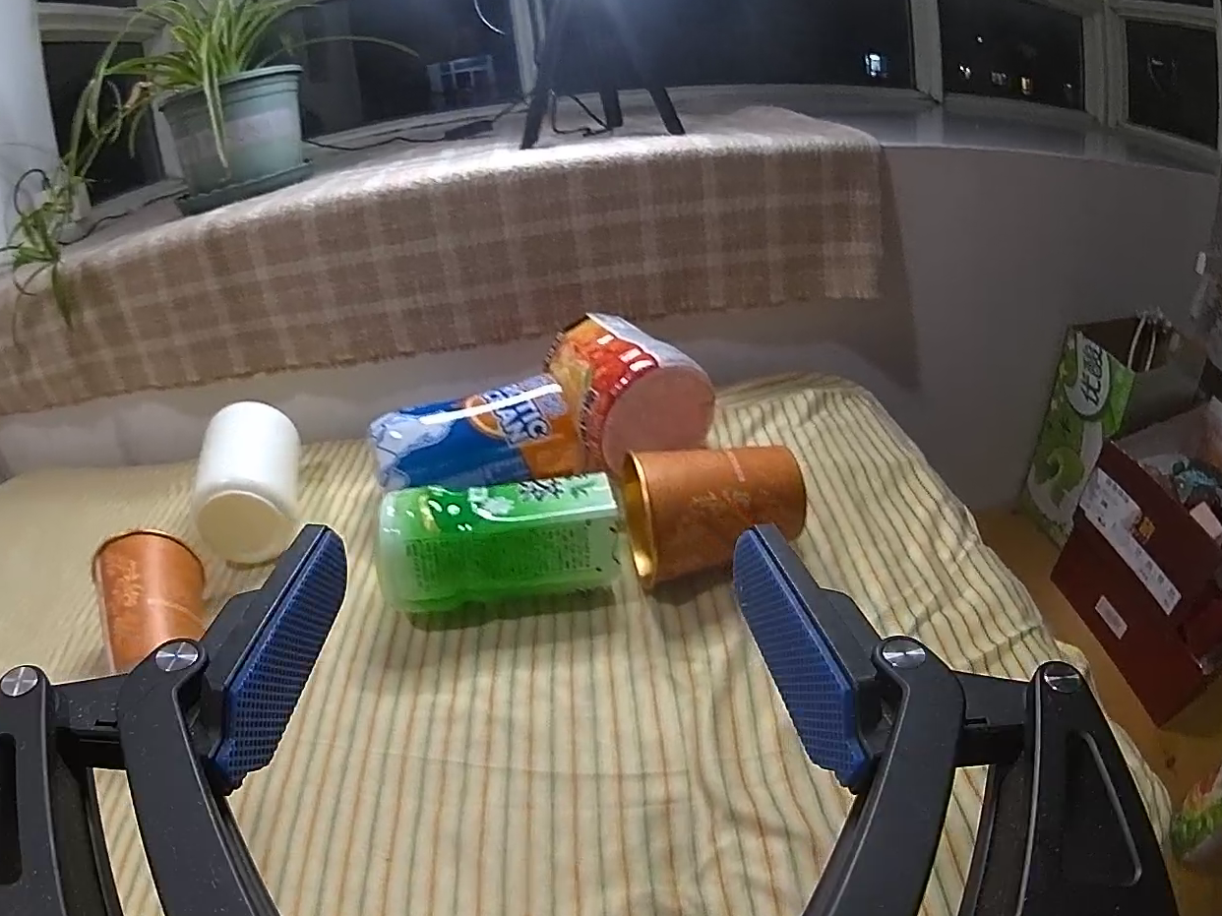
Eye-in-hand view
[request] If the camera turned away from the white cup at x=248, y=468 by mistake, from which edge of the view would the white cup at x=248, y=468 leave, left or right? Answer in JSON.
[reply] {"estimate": "left"}
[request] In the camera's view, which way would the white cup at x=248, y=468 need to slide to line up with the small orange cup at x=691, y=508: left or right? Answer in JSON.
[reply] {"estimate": "right"}
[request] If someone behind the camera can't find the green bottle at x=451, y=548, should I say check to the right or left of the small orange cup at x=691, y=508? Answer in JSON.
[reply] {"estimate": "left"}
